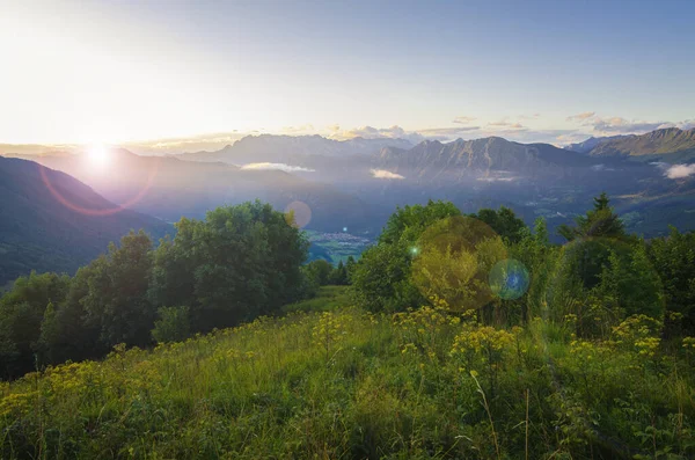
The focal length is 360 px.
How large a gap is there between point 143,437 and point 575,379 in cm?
648

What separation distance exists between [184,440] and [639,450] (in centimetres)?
555

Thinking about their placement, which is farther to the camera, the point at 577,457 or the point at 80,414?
the point at 80,414

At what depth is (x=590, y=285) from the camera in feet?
48.4

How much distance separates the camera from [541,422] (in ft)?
16.2

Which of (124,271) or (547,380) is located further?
(124,271)

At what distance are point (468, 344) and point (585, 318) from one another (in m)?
5.50

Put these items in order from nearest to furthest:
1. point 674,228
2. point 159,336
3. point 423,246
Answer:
1. point 674,228
2. point 423,246
3. point 159,336

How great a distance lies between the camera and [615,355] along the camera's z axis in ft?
20.9

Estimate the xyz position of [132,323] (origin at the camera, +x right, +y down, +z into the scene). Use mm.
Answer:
(-18540, 8096, 30906)

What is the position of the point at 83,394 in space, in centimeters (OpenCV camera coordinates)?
(-470, 293, 639)

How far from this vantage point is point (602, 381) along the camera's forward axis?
217 inches

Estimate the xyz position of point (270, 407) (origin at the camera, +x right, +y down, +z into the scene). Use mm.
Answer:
(-1197, 2754, 5566)

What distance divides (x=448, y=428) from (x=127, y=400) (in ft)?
17.0

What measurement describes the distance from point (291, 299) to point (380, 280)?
26.7 meters

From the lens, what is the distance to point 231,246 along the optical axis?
102ft

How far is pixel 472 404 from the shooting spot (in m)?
5.22

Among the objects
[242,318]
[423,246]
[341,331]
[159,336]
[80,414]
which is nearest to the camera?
[80,414]

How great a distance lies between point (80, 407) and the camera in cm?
596

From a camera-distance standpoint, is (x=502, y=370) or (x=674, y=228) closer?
(x=502, y=370)

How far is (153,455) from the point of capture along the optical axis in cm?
437

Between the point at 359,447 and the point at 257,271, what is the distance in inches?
1210

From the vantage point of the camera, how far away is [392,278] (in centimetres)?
1734
